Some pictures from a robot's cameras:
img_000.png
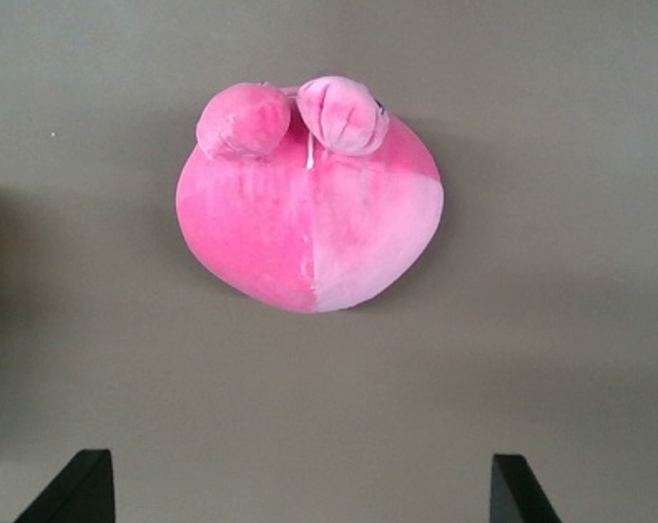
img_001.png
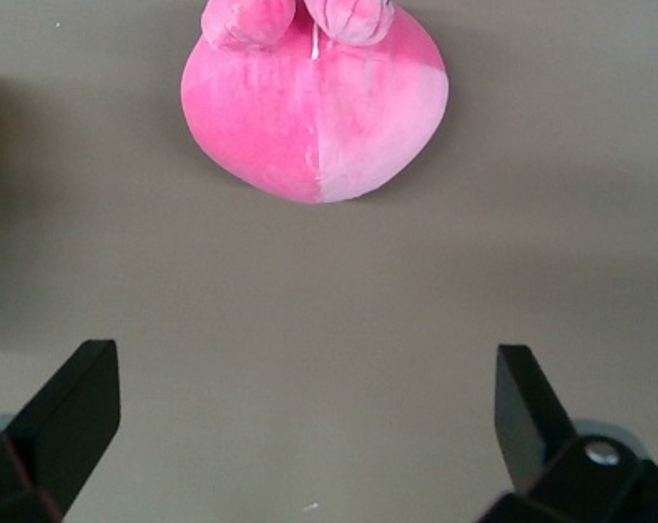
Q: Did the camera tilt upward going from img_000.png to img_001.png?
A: no
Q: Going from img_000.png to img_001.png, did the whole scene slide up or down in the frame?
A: up
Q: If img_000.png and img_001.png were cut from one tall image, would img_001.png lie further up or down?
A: down
